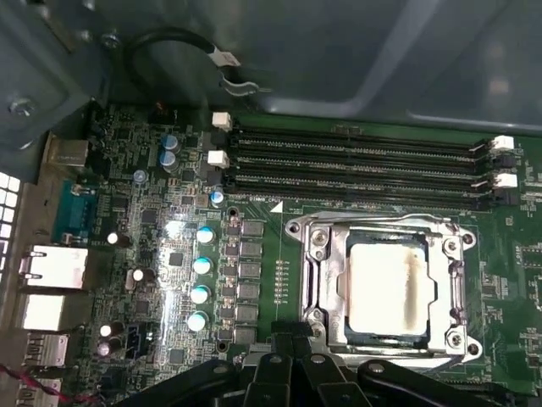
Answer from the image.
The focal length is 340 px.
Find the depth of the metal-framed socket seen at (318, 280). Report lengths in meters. 0.169 meters
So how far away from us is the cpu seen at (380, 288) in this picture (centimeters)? 16.6 centimeters
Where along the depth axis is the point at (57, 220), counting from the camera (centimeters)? 15.9 centimeters
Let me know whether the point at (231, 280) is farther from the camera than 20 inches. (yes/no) No
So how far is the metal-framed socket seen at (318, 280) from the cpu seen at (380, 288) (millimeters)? 31 millimeters
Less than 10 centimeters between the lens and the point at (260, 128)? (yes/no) No
